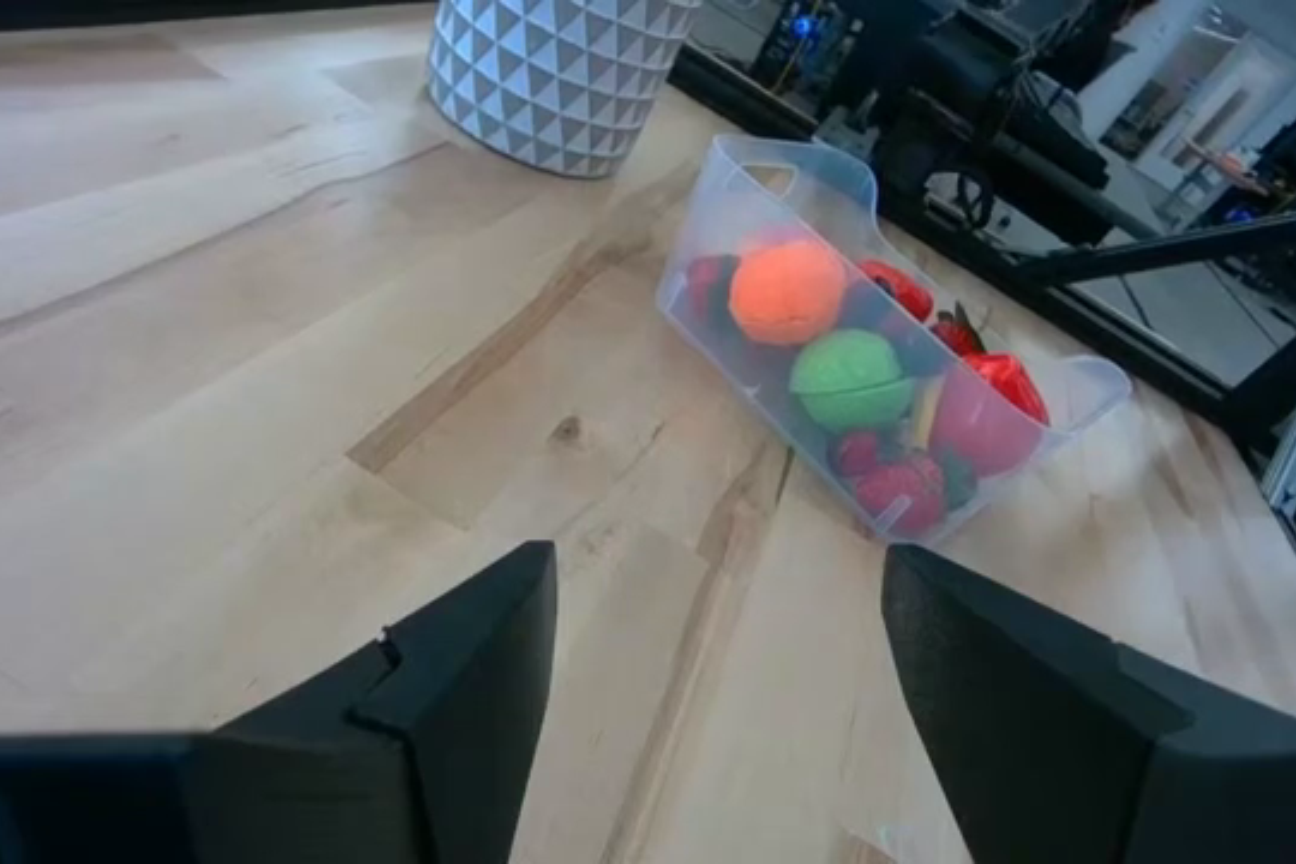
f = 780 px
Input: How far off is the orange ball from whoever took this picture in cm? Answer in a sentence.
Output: The range from the camera to the orange ball is 29.9 cm.
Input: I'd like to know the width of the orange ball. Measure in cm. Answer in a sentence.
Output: The orange ball measures 4.6 cm across.
